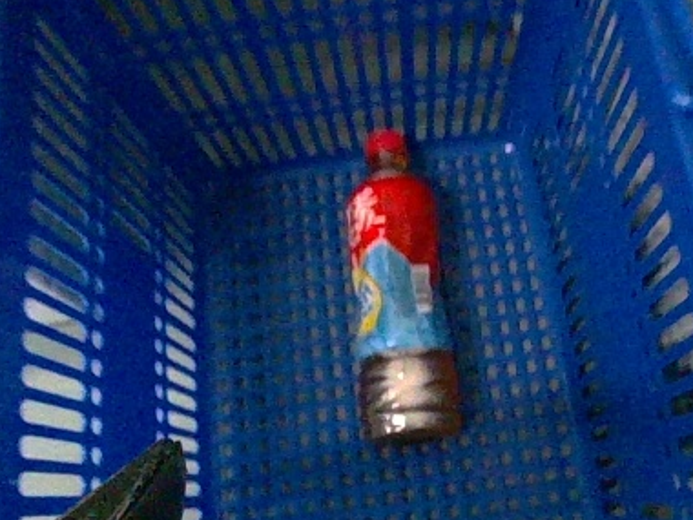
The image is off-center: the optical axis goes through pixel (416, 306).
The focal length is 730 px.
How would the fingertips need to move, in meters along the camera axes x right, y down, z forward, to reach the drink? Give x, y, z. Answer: (-0.012, 0.029, 0.364)
